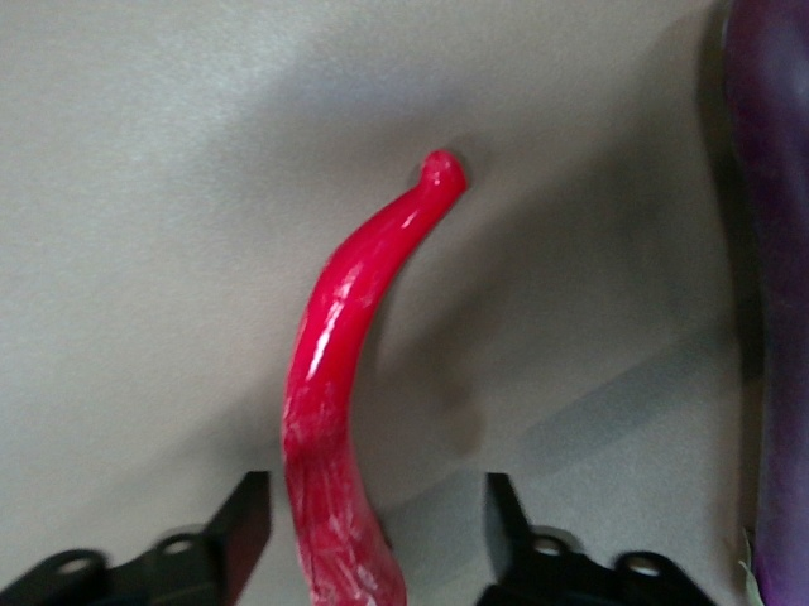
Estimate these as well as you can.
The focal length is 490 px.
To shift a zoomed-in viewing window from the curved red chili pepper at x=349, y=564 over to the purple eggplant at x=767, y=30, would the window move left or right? right
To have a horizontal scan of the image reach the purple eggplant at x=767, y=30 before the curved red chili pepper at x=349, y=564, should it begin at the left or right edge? right
